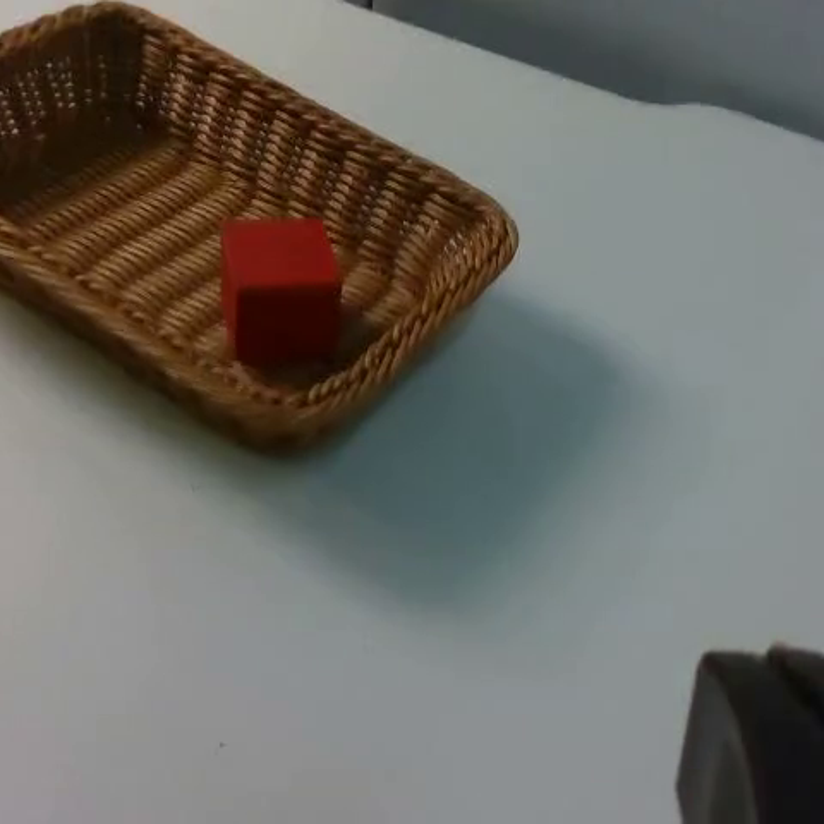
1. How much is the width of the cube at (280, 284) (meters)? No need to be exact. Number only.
0.06
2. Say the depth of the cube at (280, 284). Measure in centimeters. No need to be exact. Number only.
49
